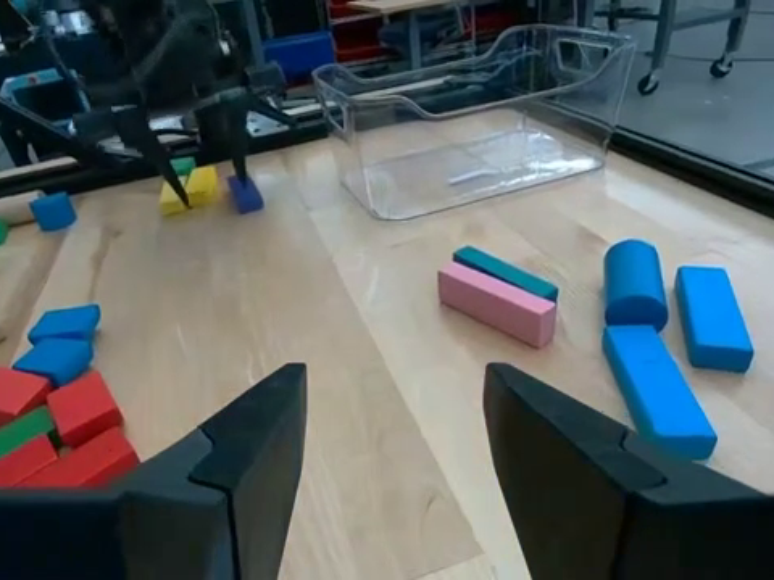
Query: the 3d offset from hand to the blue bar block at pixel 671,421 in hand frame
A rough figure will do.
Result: Approximately 13 centimetres to the right, 7 centimetres down and 9 centimetres forward.
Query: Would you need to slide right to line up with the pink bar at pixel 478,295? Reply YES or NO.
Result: YES
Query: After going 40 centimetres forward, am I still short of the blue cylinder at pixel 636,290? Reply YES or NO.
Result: NO
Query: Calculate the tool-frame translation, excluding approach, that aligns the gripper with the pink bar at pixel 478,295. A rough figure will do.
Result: In gripper coordinates, pointing the fingers straight at the pink bar at pixel 478,295 calls for a shift of 7 centimetres to the right and 6 centimetres down.
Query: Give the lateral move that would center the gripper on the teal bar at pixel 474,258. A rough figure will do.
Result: I'd say 7 centimetres to the right.
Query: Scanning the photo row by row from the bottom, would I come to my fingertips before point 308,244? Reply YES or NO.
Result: YES.
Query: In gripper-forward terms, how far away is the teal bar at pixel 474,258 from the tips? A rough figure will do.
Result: 22 centimetres along the approach axis.
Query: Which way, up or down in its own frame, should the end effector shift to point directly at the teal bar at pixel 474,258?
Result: In gripper coordinates, pointing straight at the teal bar at pixel 474,258 requires the gripper to move down.
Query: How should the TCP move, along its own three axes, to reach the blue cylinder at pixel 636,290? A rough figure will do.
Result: The fingertips will meet the blue cylinder at pixel 636,290 after a gripper-frame move of 14 centimetres to the right, 4 centimetres down and 16 centimetres forward.
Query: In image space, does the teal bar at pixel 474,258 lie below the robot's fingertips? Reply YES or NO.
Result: NO.
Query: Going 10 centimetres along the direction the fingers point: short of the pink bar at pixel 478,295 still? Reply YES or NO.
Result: YES
